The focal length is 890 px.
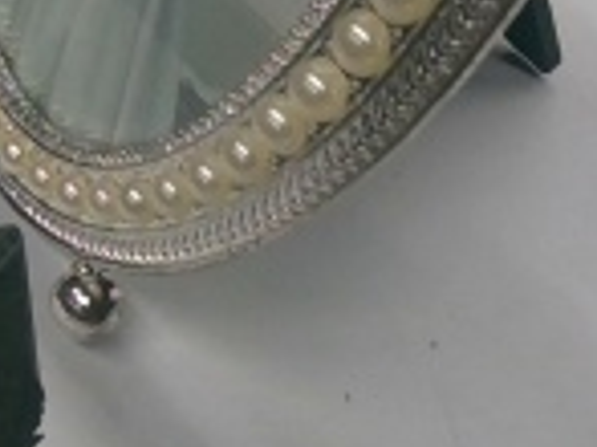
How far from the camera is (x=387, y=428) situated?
0.147 metres

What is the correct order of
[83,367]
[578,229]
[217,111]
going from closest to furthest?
[217,111] → [83,367] → [578,229]

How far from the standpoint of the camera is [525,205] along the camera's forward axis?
0.179m

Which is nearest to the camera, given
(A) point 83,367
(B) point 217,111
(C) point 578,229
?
(B) point 217,111

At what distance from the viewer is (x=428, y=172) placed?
180 mm

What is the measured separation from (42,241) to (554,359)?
0.094m

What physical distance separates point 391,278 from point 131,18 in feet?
0.223

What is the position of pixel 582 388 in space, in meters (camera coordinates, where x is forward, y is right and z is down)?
(0.156, 0.051, 0.029)

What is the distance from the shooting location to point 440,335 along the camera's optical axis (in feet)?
0.521

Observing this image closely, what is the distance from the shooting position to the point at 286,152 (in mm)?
108

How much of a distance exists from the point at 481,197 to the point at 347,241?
0.102ft

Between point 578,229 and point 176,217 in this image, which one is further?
point 578,229

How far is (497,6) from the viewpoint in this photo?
0.286 ft

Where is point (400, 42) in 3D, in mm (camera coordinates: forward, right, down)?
(94, 11, -19)

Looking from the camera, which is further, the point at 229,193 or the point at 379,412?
the point at 379,412

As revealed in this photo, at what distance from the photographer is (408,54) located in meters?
0.094

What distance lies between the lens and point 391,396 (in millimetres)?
151

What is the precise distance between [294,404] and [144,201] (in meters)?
0.044

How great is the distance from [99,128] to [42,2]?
2.3 cm

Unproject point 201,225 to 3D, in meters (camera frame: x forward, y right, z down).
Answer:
(0.122, -0.013, 0.000)

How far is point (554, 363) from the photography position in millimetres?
159

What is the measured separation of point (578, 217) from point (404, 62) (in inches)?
3.82
